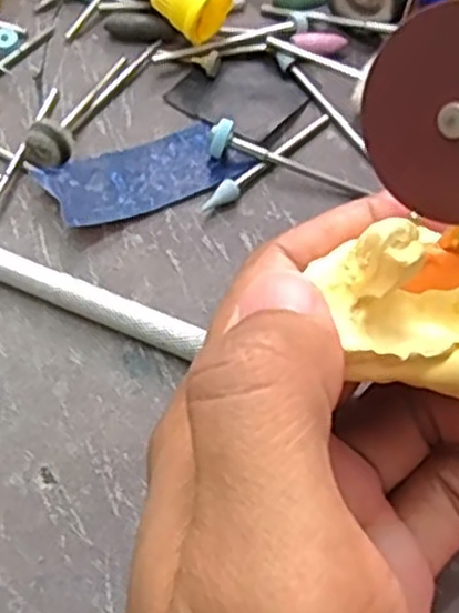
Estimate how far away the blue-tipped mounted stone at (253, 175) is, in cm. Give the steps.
Edges: (204, 212), (323, 114)
Real size ≈ 4.2 cm
Size in pixels = √((323 − 204)² + (212 − 114)²) = 154 px
Focal length ≈ 780 px
Depth = focal length × real size / size in pixels = 780 × 4.2 / 154 = 21.3 cm
